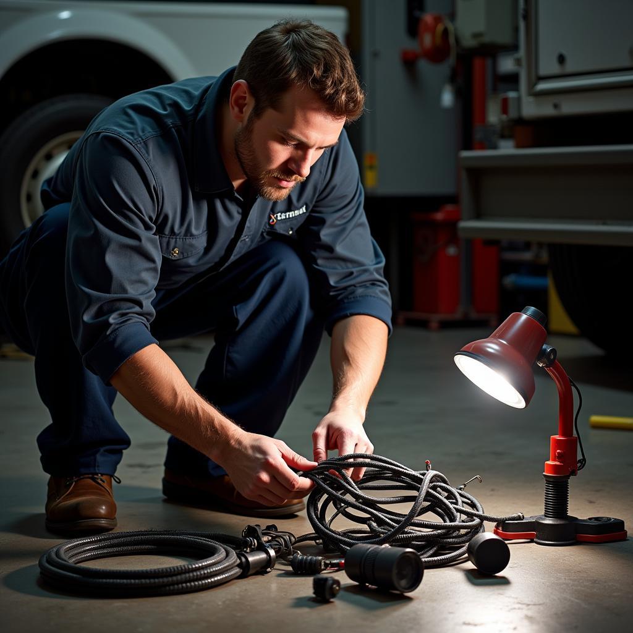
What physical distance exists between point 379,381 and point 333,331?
1576 mm

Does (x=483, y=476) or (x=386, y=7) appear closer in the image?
(x=483, y=476)

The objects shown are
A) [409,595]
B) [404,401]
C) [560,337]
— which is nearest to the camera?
[409,595]

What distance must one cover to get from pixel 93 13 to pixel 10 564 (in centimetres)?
298

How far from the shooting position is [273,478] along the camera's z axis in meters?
1.60

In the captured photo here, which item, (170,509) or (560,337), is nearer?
(170,509)

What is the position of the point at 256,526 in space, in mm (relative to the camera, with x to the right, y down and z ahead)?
(-100, 348, 1722)

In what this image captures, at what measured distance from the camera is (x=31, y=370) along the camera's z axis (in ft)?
12.7

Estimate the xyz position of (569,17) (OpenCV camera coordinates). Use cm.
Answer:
(79, -93, 325)

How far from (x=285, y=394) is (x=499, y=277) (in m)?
3.51

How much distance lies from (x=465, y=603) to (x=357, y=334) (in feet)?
2.12

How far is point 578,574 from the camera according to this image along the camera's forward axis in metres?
1.63

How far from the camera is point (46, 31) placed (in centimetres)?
414

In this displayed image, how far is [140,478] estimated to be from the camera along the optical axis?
7.61 feet

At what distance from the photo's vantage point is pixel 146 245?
1.73 metres

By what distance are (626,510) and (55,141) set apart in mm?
2880

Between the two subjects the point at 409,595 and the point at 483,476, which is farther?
the point at 483,476

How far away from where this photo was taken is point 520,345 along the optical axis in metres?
1.60

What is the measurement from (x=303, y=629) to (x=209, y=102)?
95 cm

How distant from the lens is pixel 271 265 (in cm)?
209

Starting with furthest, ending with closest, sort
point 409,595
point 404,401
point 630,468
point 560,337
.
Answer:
1. point 560,337
2. point 404,401
3. point 630,468
4. point 409,595

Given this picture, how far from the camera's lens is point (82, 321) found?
1.67m

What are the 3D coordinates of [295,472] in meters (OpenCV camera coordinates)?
(-0.03, 0.25, 1.67)
